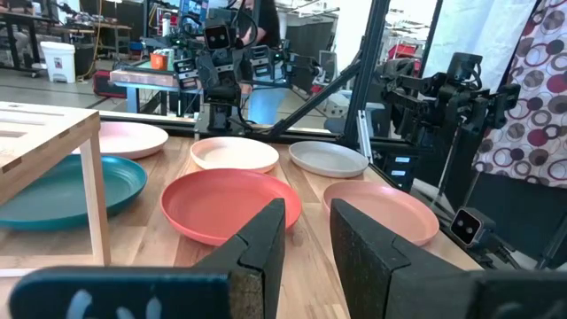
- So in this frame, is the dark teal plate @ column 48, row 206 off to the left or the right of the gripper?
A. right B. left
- B
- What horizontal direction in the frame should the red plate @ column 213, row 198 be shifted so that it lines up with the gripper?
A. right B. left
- A
